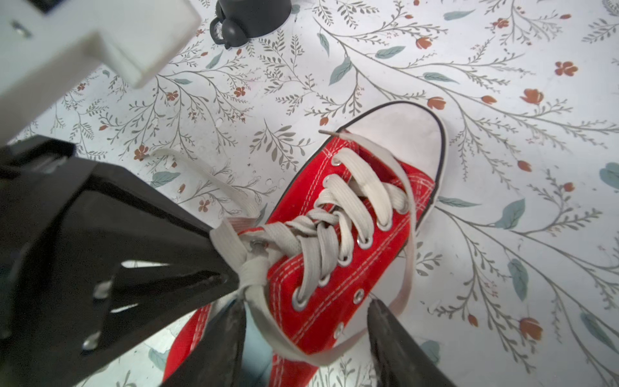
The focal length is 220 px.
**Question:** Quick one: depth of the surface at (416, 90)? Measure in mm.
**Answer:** About 204 mm.

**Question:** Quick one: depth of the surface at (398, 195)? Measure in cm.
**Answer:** About 12.4 cm.

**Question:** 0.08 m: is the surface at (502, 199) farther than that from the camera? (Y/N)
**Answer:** Y.

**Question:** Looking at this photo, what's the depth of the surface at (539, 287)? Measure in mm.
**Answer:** About 135 mm.

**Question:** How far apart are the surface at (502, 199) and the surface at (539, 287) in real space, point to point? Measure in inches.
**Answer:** About 2.2 in.

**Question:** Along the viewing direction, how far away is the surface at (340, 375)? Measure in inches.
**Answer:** About 5.4 in.

